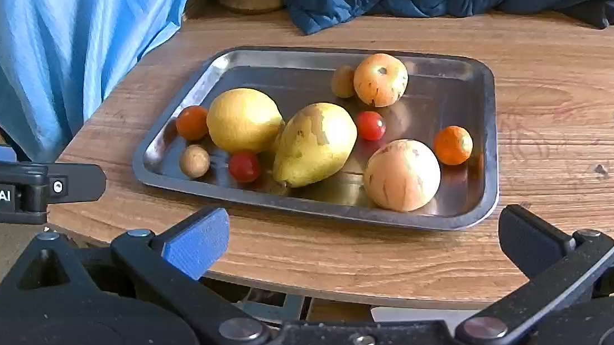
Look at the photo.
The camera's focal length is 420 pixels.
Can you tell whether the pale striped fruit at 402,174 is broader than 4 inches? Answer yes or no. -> no
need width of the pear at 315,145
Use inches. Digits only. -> 2.1
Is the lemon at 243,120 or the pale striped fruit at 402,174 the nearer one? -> pale striped fruit
